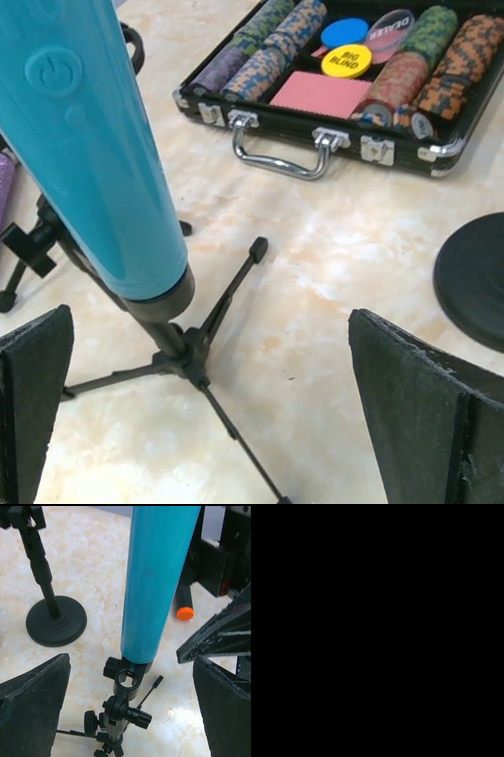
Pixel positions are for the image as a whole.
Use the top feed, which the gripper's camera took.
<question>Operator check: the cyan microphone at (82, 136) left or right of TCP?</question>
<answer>Left.</answer>
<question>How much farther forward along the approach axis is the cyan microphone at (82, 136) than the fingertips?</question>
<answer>Around 0.3 in.</answer>
